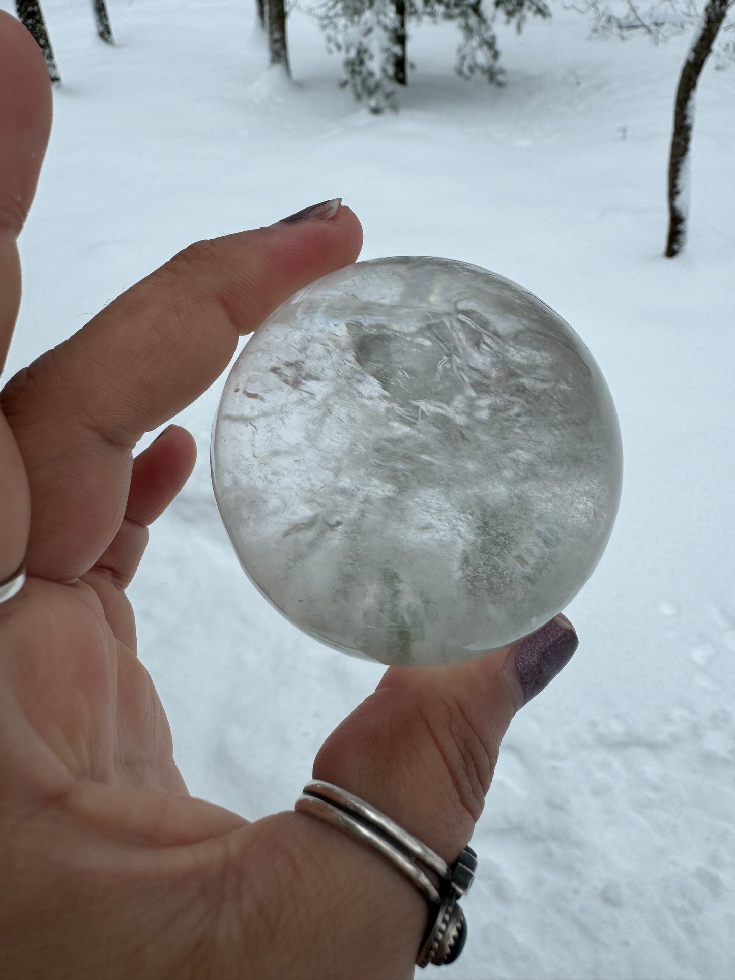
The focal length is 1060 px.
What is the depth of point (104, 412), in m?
0.17
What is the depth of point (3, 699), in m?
0.14
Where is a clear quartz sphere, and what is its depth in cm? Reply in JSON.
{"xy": [417, 459], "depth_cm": 14.6}
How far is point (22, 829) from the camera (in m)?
0.14
